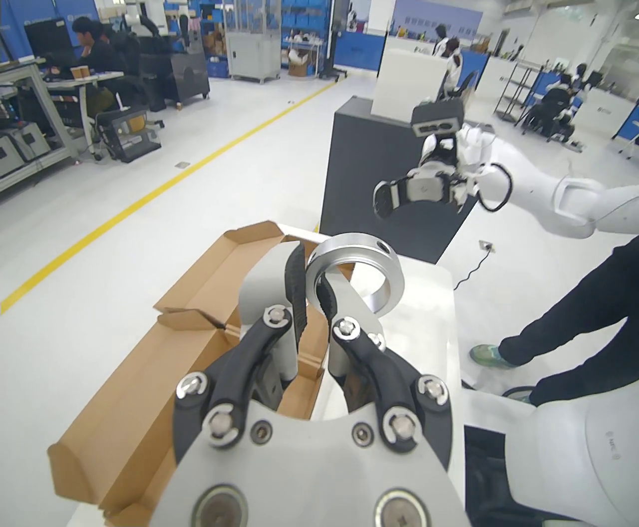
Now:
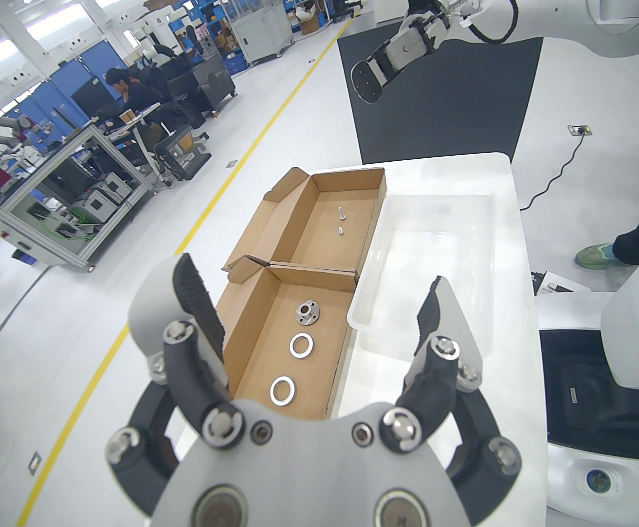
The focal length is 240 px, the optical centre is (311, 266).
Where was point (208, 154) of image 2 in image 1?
[158, 145]
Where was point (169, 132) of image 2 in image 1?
[122, 107]
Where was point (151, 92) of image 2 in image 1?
[118, 58]
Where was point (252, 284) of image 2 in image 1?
[197, 343]
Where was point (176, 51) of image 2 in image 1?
[162, 31]
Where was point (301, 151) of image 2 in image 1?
[262, 183]
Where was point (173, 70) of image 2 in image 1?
[151, 47]
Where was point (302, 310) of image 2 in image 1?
hidden
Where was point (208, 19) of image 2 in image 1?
[204, 16]
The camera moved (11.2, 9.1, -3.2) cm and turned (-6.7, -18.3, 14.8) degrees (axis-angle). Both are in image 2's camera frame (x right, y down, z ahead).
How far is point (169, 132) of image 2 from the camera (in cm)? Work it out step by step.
Same point in image 1: (122, 107)
Lens distortion: too large to triangulate
Estimated depth ≈ 275.6 cm
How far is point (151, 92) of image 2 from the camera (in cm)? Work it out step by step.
Same point in image 1: (118, 58)
Lens distortion: too large to triangulate
Estimated depth ≈ 267.9 cm
